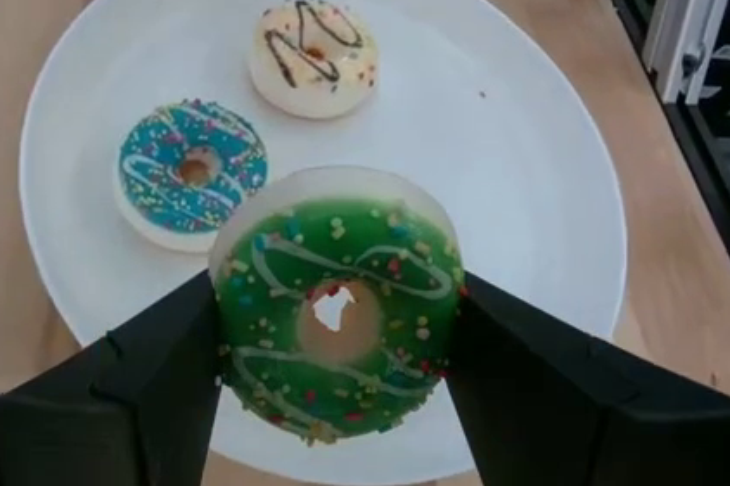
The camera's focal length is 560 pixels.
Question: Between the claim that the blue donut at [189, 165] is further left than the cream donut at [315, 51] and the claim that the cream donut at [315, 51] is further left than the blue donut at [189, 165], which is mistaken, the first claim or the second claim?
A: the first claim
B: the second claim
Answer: B

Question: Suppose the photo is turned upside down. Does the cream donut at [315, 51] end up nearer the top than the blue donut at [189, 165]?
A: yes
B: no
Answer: B

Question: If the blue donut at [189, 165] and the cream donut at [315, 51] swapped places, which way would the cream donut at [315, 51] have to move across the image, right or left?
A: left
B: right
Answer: A

